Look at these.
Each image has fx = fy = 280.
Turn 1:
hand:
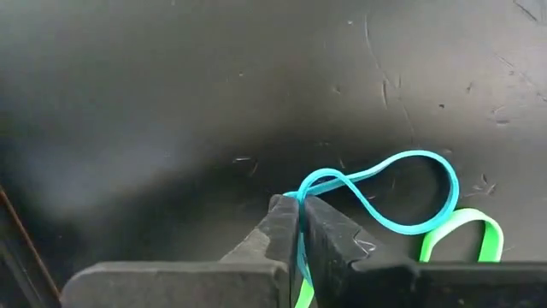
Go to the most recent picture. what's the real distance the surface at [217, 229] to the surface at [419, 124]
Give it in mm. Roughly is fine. 85 millimetres
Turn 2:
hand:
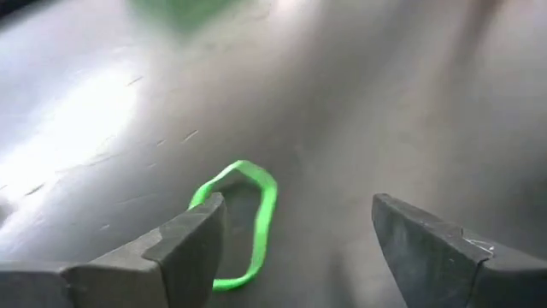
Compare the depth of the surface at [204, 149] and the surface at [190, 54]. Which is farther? the surface at [190, 54]
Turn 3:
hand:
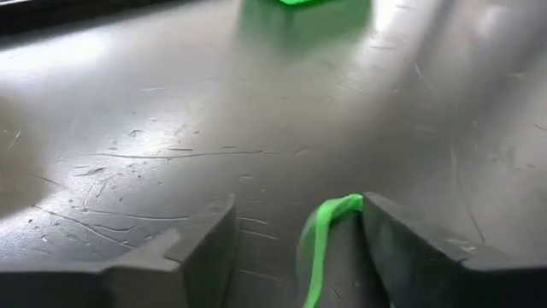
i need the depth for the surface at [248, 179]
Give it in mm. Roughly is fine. 117 millimetres
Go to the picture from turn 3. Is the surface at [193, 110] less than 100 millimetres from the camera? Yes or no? no
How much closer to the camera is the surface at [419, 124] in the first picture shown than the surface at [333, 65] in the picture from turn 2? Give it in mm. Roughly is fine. 126 millimetres
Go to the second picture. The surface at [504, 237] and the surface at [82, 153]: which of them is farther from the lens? the surface at [82, 153]
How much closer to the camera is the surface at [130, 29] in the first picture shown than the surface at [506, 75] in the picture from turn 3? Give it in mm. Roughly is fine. 71 millimetres
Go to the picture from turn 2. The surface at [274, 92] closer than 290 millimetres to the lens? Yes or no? yes
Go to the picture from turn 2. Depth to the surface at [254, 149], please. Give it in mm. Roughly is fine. 181 millimetres
